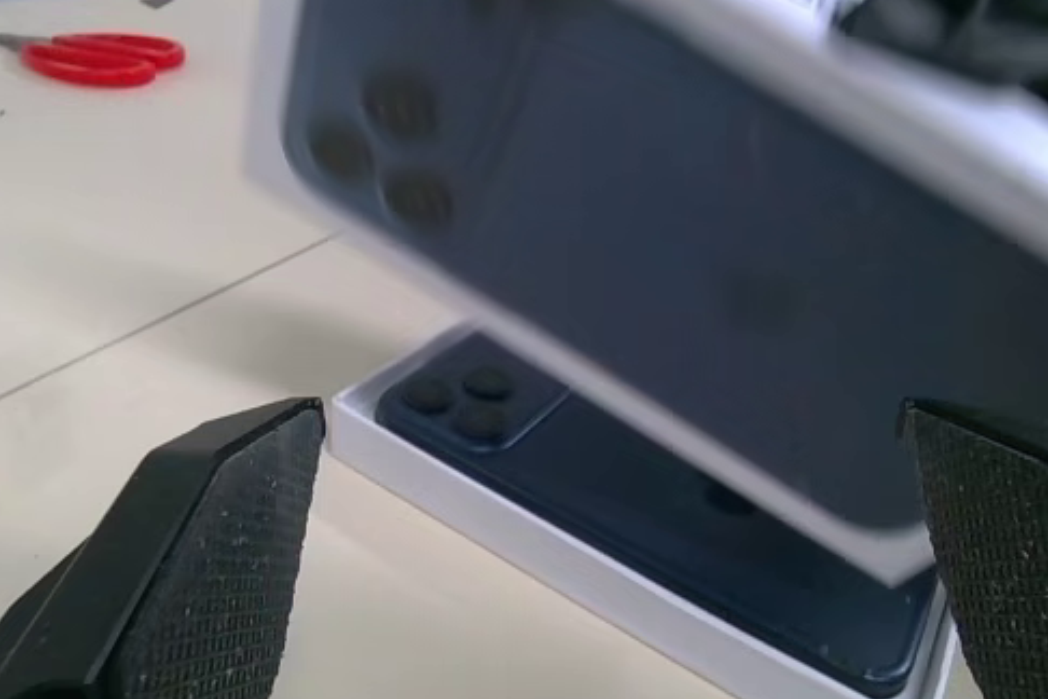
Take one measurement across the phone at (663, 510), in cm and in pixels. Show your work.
Real span ≈ 14.5 cm
Endpoints: (405, 375), (919, 644)
Span in the image = √((919 − 405)² + (644 − 375)²) = 580 px
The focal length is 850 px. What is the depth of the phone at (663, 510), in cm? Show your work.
Distance from the camera = focal length × real span ÷ span in the image = 850 × 14.5 ÷ 580 = 21.2 cm
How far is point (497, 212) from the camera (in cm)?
15.8
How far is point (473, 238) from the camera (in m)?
0.16
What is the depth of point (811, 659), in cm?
18.2
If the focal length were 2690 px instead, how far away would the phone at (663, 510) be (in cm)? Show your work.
Distance from the camera = focal length × real span ÷ span in the image = 2690 × 14.5 ÷ 580 = 67.2 cm
